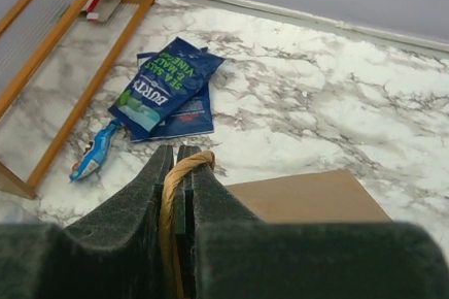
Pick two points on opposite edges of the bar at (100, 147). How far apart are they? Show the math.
Real size ~ 10.6 cm
Edge pixels: (80, 179), (117, 121)
Size in the image = sqrt((117 - 80)**2 + (179 - 121)**2) = 69 px
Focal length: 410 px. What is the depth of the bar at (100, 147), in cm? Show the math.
Distance from the camera = focal length * real size / size in the image = 410 * 10.6 / 69 = 63.0 cm
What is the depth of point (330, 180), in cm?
44.4
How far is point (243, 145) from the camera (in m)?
0.612
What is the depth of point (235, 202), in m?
0.091
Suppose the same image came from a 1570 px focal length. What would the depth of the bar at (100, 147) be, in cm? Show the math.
Distance from the camera = focal length * real size / size in the image = 1570 * 10.6 / 69 = 241.2 cm
